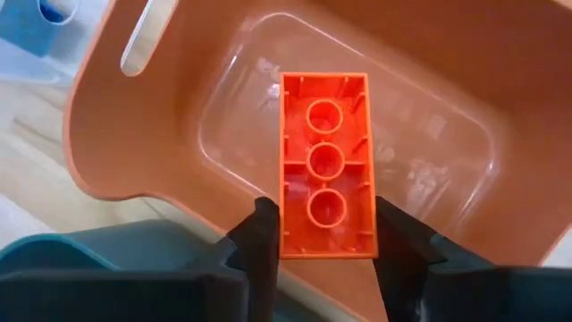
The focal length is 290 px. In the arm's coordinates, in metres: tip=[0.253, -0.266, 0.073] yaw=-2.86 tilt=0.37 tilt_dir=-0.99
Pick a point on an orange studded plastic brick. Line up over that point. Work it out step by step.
Orange studded plastic brick: at (325, 164)
Where the gripper would land: (319, 213)
Gap right in the image ≈ 0.002 m
Gap up in the image ≈ 0.018 m
Image right, in the arm's axes = (cos(yaw), sin(yaw)) = (cos(-2.86), sin(-2.86)) = (-0.961, -0.278)
Image up, in the arm's axes = (-sin(yaw), cos(yaw)) = (0.278, -0.961)
Move = gap right × image right + gap up × image up = 0.002 × (-0.961, -0.278) + 0.018 × (0.278, -0.961) = (0.003, -0.018) m
New position = tip + move = (0.253, -0.266) + (0.003, -0.018) = (0.256, -0.284) m
Length of the move = √(0.003² + (-0.018)²) = 0.018 m
Lined up to begin with (within 0.02 m)? 0.018 < 0.02, so yes
